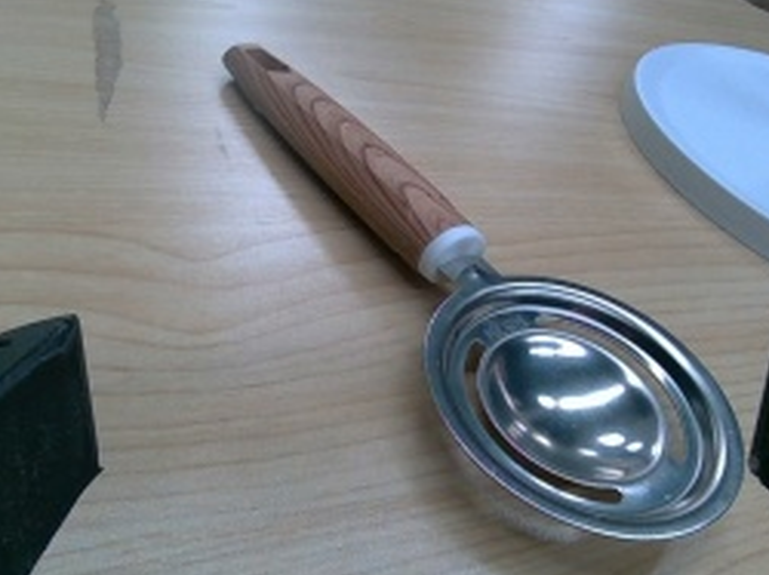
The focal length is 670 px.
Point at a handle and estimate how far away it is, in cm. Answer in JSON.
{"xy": [392, 198], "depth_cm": 17.7}
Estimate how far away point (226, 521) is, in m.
0.124
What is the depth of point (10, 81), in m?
0.207
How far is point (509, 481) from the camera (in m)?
0.129
